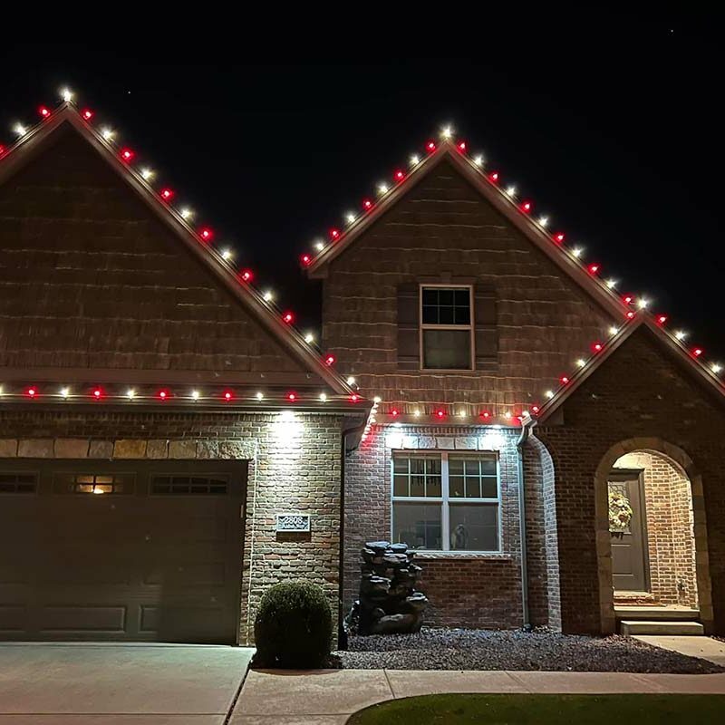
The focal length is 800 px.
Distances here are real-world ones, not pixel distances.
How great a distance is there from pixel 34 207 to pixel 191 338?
121 inches

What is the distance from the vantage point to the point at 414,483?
13.6 meters

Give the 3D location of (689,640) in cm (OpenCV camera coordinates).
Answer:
(478, 407, 1167)

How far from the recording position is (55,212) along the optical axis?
11.4 m

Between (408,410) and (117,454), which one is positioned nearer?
(117,454)

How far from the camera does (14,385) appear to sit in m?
10.6

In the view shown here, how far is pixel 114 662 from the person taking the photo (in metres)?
8.99

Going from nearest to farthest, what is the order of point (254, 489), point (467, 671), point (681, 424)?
point (467, 671), point (254, 489), point (681, 424)

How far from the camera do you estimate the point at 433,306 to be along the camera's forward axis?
14.4 meters

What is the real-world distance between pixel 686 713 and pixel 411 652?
12.1 ft

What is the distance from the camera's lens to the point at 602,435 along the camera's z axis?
12.7 m

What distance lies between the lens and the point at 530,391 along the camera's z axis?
45.4 feet

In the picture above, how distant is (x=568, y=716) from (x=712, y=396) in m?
7.54

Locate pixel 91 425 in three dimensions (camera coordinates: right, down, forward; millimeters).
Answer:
(-3604, 836, 10586)

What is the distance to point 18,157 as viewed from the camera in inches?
453

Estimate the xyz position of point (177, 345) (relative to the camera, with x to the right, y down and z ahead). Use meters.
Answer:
(-2.55, -0.23, 10.96)

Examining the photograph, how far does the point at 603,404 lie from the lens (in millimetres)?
12836

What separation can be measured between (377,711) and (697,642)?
21.5 ft

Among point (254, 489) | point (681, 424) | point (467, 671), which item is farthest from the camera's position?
point (681, 424)

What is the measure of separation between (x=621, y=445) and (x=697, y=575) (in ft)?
7.63

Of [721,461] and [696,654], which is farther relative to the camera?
[721,461]

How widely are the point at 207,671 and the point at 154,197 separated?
6470 millimetres
